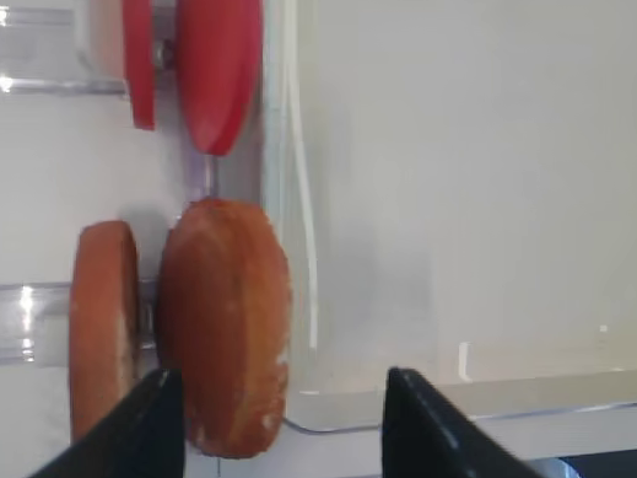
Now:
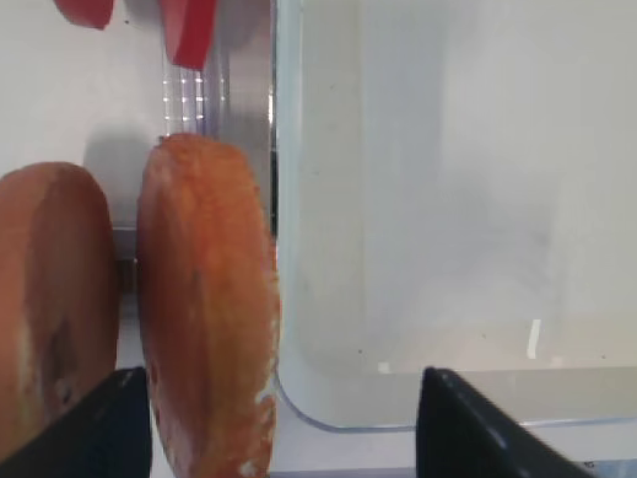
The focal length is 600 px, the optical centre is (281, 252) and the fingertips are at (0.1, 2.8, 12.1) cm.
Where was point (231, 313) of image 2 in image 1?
[263, 299]
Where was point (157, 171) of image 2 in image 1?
[192, 223]
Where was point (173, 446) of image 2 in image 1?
[202, 425]
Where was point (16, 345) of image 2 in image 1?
[116, 329]
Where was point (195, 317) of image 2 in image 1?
[234, 308]
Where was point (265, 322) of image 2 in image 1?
[284, 306]
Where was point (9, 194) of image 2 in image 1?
[101, 235]
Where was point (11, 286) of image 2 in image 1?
[113, 289]
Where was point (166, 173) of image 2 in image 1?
[203, 222]
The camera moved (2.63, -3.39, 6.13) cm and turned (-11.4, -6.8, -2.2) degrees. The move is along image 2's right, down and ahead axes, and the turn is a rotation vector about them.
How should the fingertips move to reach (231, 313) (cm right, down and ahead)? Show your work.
Same point in image 1: (263, 299)
Lens distortion: small
Corrected for the turn = (263, 299) rotated by (11.4, 6.8, 2.2) degrees = (335, 180)
Shift in y = 180 - 313 = -133 px
Pixels from centre = 180 - 252 = -72 px
Depth = (focal length * move down - pixels from centre * move ahead) / shift = (600 * (-3.39) - (-72) * 6.13) / (-133) = (-2034 - (-441.36)) / (-133) = -1592.64 / (-133) = 12.0 cm
Right of the camera = (x - centre x) * depth / focal length = (231 - 281) * 12.0 / 600 = -1.0 cm
Down from the camera = (y - centre y) * depth / focal length = (313 - 252) * 12.0 / 600 = 1.2 cm
Offset = (right, down, depth) - fingertips = (-1.0, 1.2, 12.0) - (0.1, 2.8, 12.1) = (-1.1, -1.6, -0.1) cm
Is that point where the fingertips would close? maybe
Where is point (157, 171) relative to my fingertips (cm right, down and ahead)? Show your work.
Same point in image 1: (192, 223)
Lens distortion: small
Corrected for the turn = (192, 223) rotated by (11.4, 6.8, 2.2) degrees = (266, 99)
Shift in x = 266 - 157 = 109 px
Pixels from centre = 266 - 281 = -15 px
Depth = (focal length * move right - pixels from centre * move ahead) / shift = (600 * 2.63 - (-15) * 6.13) / 109 = (1578 - (-91.95)) / 109 = 1669.95 / 109 = 15.3 cm
Right of the camera = (x - centre x) * depth / focal length = (157 - 281) * 15.3 / 600 = -3.2 cm
Down from the camera = (y - centre y) * depth / focal length = (171 - 252) * 15.3 / 600 = -2.1 cm
Offset = (right, down, depth) - fingertips = (-3.2, -2.1, 15.3) - (0.1, 2.8, 12.1) = (-3.3, -4.9, 3.2) cm
Is that point where the fingertips would close? no
